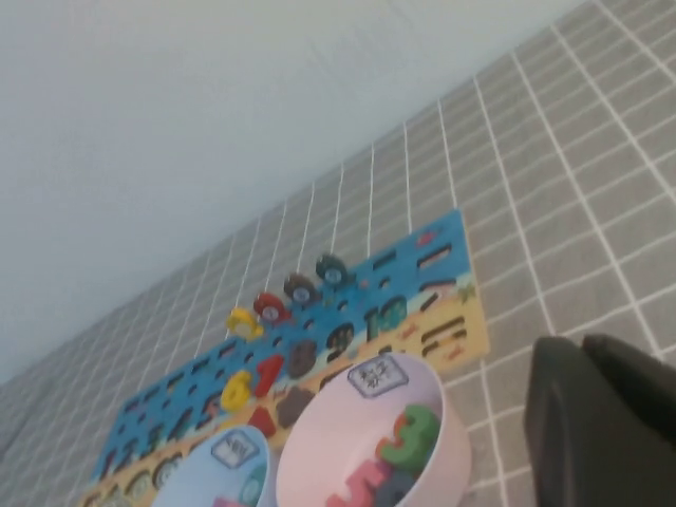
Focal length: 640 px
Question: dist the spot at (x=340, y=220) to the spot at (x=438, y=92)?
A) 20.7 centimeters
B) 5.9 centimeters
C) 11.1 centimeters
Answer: A

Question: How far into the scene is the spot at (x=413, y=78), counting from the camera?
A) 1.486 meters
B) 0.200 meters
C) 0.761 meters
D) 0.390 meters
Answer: C

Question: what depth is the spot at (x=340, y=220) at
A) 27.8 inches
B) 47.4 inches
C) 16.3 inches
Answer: A

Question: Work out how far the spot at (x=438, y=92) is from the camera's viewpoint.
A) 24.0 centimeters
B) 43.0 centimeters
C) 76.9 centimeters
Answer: C

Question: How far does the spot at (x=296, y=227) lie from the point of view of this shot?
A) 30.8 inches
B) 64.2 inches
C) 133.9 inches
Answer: A

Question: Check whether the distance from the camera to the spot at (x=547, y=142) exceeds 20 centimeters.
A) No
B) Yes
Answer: B

